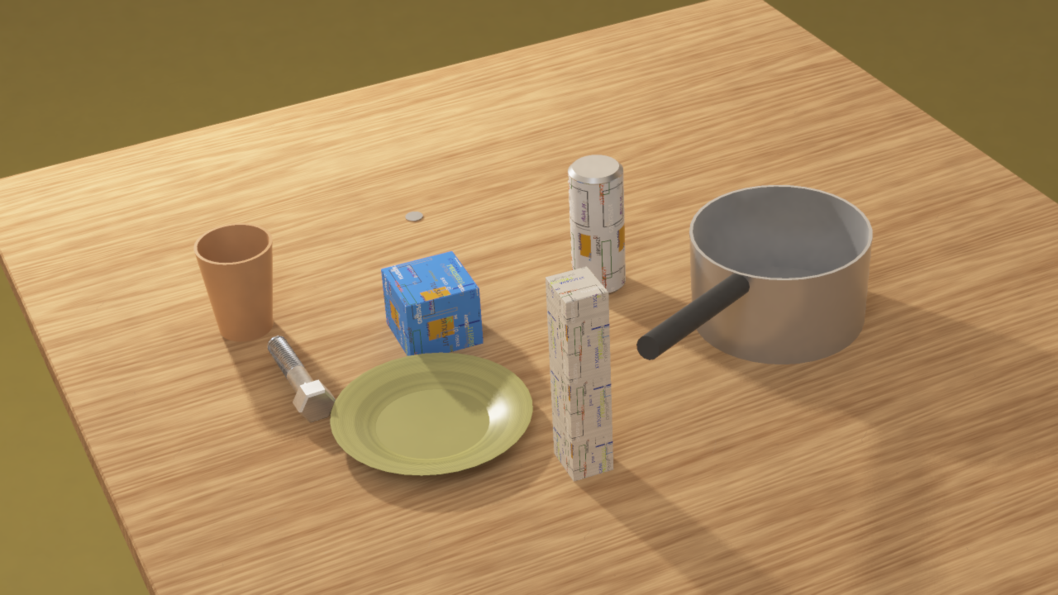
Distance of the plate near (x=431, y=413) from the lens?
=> 1.69m
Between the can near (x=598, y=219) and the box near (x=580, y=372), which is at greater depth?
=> the can
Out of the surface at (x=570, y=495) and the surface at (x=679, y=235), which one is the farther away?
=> the surface at (x=679, y=235)
